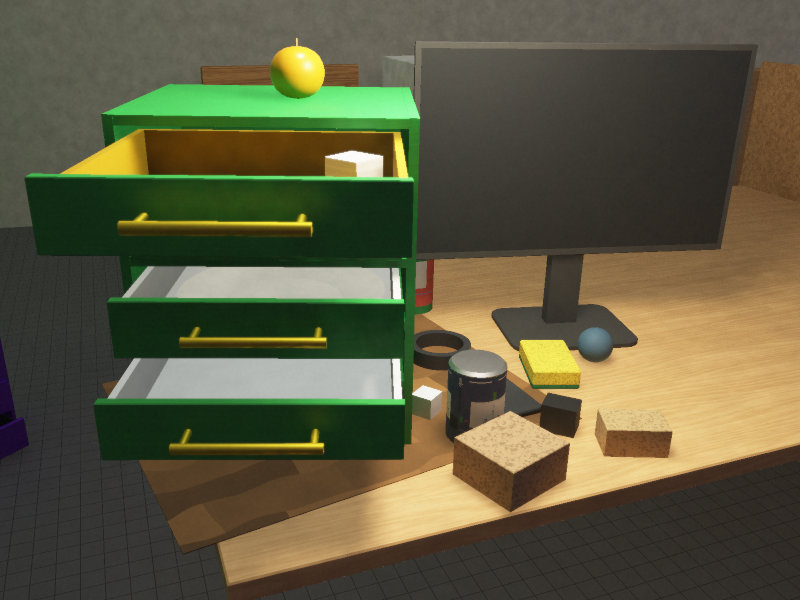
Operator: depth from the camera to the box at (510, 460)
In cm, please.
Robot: 85.4
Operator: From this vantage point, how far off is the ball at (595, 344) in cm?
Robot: 117.5
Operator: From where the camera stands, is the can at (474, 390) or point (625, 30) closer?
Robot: can at (474, 390)
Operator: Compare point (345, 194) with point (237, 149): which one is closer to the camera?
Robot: point (345, 194)
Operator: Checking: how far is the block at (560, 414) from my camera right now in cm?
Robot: 99.1
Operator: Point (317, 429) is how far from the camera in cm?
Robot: 76.3
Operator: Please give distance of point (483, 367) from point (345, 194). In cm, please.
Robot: 39.8
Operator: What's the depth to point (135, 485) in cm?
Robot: 204.3
